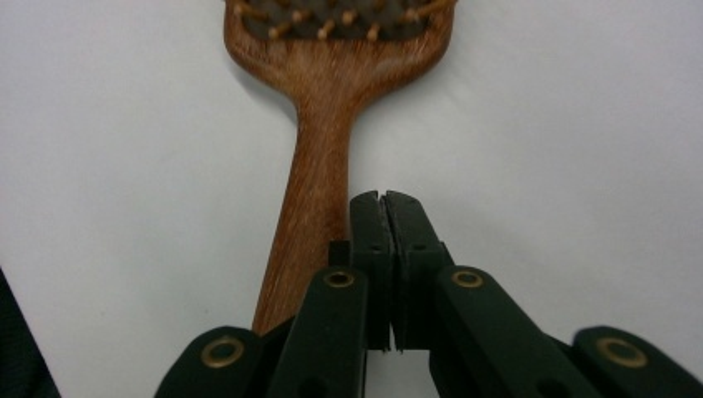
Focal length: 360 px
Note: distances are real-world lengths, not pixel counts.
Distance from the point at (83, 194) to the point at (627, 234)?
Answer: 0.193 m
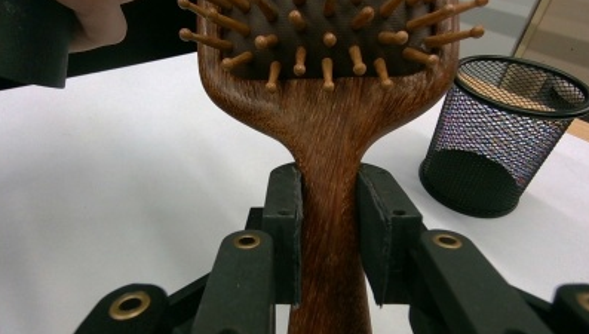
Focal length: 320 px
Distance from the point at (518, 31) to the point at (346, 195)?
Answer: 1.478 m
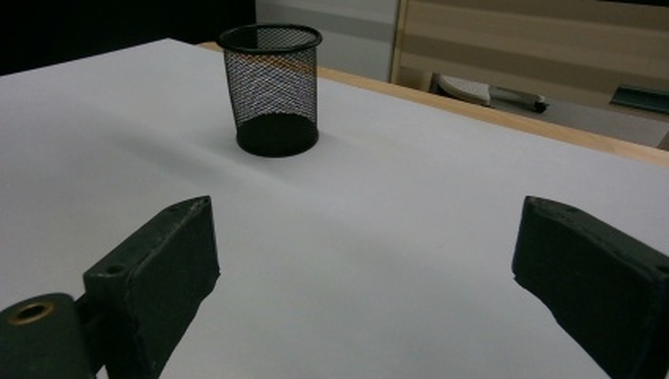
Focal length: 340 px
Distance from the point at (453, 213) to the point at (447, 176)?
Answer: 0.051 m
